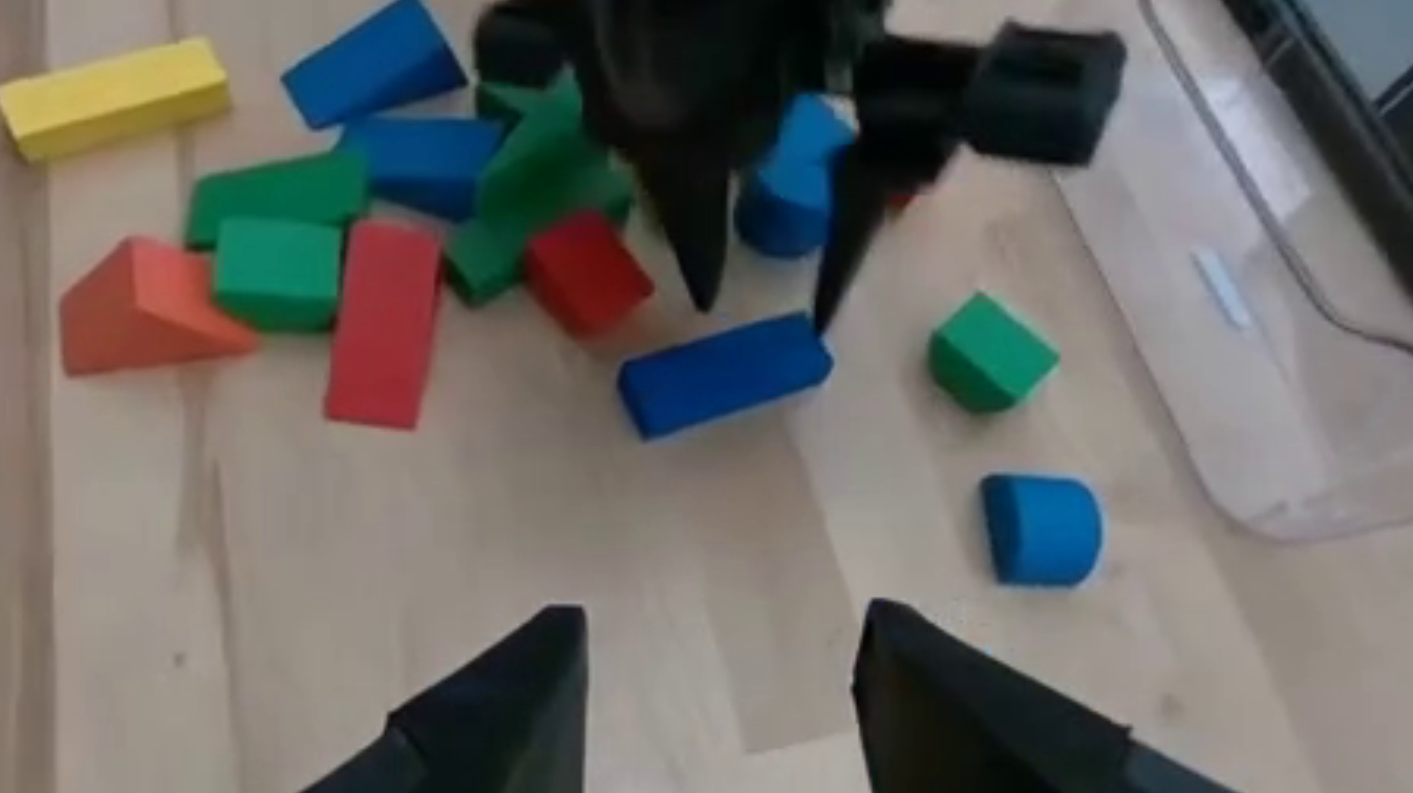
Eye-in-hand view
Which is horizontally closer to the left edge of the image, the bar or the blue cylinder located at [1043, 527]?
Answer:
the bar
From the camera's view, the space between the bar and the blue cylinder located at [1043, 527] lies on which side of the bar, left or right?
Answer:
right
Cropping in from just one edge, from which edge, top or bottom, would the bar survive longer than the blue cylinder located at [1043, 527]?
Answer:
bottom
If a banner gradually covered the image from the top down, which of the bar or the blue cylinder located at [1043, 527] would be hidden first?
Answer:
the bar
